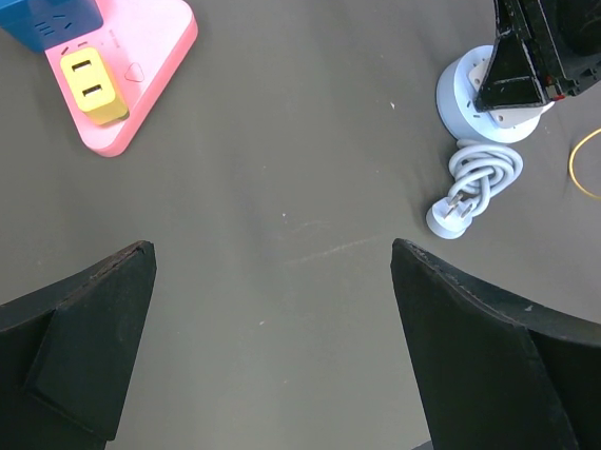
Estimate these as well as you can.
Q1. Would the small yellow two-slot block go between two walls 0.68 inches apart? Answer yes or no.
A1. No

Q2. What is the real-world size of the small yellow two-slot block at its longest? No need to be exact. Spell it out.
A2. Two inches

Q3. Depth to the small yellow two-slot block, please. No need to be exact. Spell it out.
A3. Ten inches

